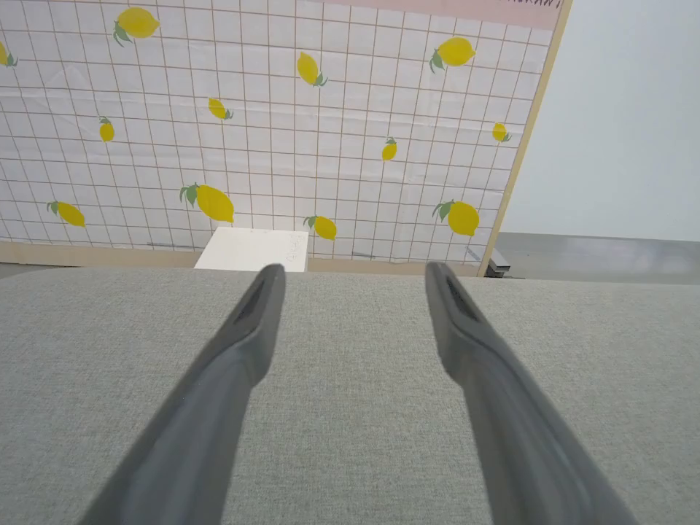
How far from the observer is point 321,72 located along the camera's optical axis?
682mm

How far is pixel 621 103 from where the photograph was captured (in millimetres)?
920

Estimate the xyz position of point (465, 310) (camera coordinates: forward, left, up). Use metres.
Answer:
(0.106, -0.034, -0.014)

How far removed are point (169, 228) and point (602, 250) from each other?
132.9cm

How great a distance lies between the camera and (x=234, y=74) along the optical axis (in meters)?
0.672

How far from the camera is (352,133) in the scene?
75.2 centimetres

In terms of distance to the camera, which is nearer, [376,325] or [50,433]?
[50,433]

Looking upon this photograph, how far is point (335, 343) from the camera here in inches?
11.07

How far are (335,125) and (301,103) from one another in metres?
0.083

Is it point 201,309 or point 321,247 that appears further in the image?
point 321,247

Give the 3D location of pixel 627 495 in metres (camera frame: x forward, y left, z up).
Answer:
(0.197, -0.155, -0.131)

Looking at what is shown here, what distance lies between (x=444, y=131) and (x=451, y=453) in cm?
69.2

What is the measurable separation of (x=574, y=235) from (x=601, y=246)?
0.139m

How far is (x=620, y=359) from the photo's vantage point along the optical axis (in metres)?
0.290

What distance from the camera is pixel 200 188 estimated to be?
2.623 feet

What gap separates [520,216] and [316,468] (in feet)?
3.528

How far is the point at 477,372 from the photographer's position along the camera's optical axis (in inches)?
3.53

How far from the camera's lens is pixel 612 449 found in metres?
0.220

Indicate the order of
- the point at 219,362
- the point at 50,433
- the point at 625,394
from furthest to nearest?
the point at 625,394
the point at 50,433
the point at 219,362

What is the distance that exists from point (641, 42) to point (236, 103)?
98.6 centimetres

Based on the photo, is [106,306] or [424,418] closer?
[424,418]

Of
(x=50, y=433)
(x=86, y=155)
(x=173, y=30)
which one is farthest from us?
(x=86, y=155)

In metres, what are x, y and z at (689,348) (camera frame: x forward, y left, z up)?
(0.309, -0.298, -0.076)
